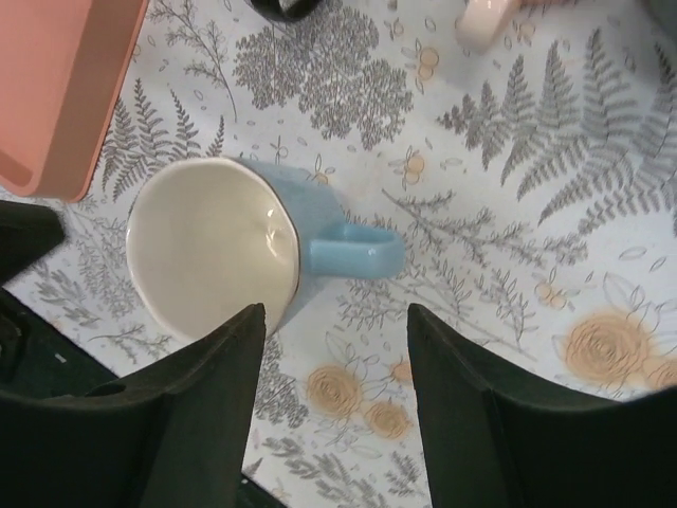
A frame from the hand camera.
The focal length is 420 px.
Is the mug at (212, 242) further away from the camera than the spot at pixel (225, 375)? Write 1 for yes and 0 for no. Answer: 1
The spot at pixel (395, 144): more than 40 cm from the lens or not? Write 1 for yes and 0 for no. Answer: 0
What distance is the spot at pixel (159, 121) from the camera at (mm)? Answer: The range from the camera to the spot at pixel (159, 121) is 293 mm.
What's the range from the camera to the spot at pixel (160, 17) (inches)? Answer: From where the picture was taken, the spot at pixel (160, 17) is about 10.9 in away.
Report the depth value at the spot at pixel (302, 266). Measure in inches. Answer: The camera sees the spot at pixel (302, 266) at a depth of 6.3 in.
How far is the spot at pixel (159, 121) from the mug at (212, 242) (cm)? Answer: The spot at pixel (159, 121) and the mug at (212, 242) are 14.0 cm apart.
